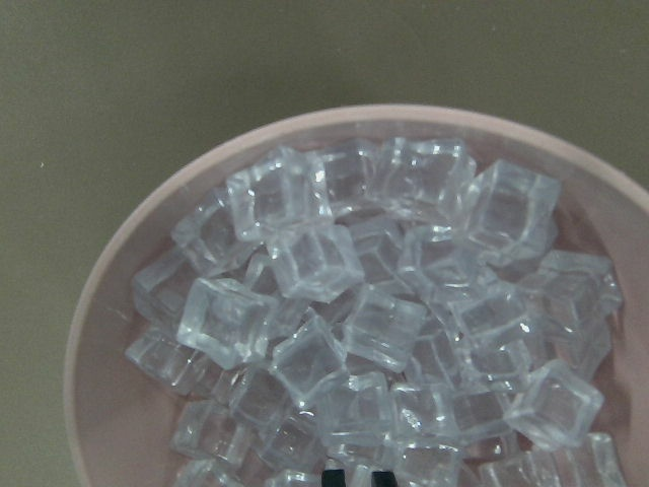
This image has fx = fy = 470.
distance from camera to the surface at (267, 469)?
~187 millimetres
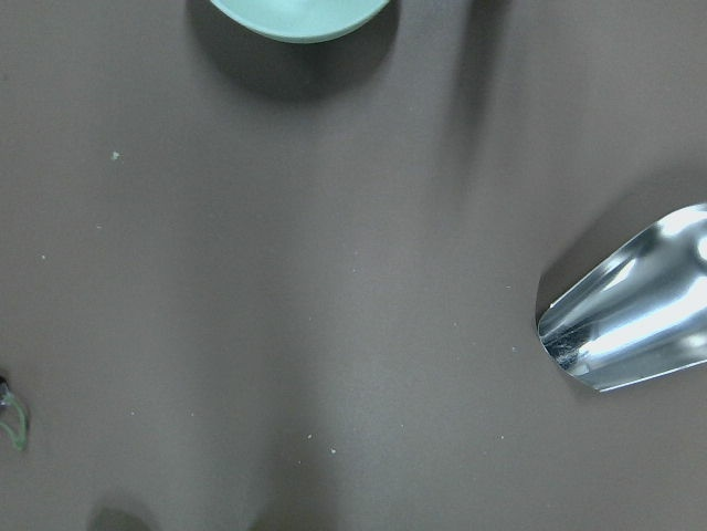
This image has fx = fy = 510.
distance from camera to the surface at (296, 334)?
~350 millimetres
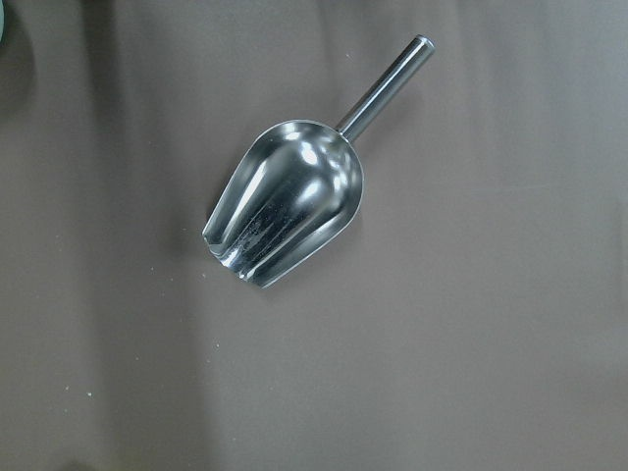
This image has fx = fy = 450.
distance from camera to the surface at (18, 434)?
~392 millimetres
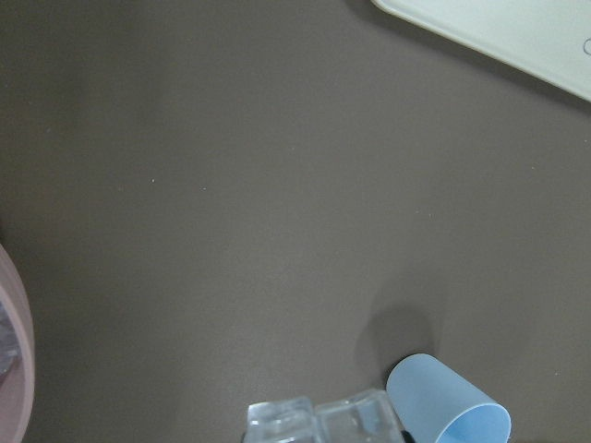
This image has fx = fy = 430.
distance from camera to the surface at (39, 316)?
~274 millimetres
